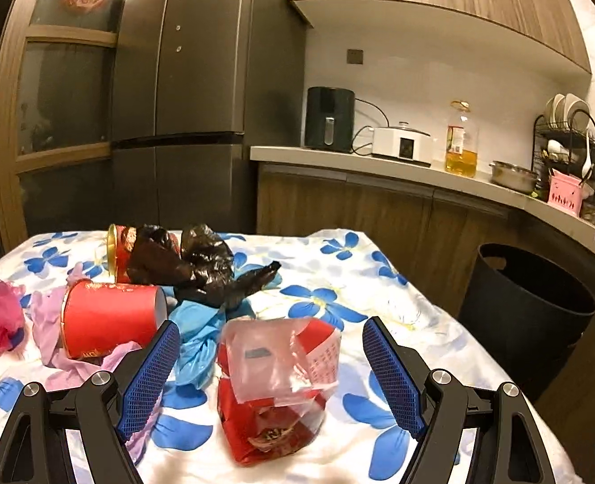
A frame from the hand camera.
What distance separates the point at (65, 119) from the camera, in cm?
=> 79.1 centimetres
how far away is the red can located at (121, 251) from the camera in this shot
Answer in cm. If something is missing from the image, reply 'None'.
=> 24.1 centimetres
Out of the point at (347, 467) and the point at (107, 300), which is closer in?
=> The point at (347, 467)
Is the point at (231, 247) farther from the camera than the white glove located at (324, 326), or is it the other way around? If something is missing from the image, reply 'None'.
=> None
